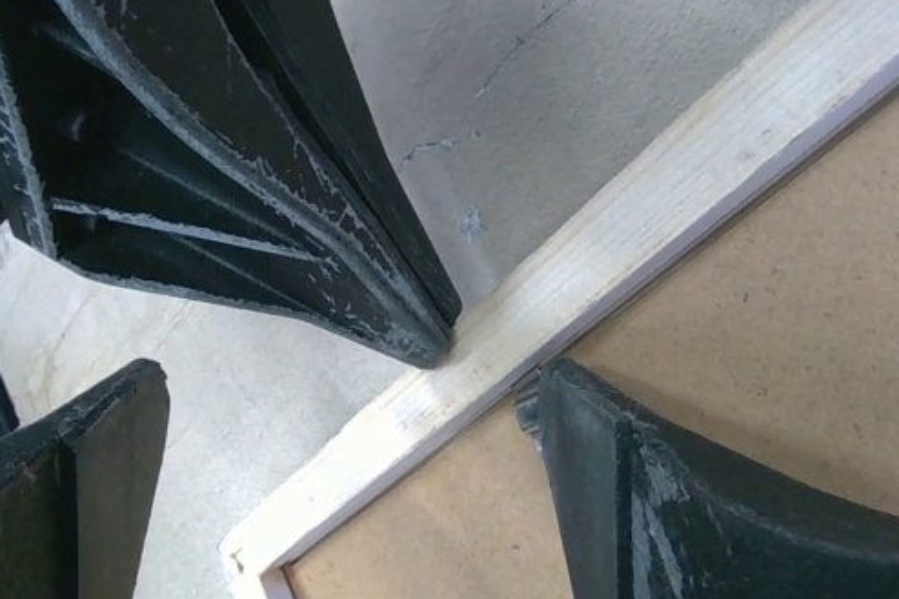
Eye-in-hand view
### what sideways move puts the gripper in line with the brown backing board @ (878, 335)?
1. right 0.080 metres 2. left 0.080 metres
1

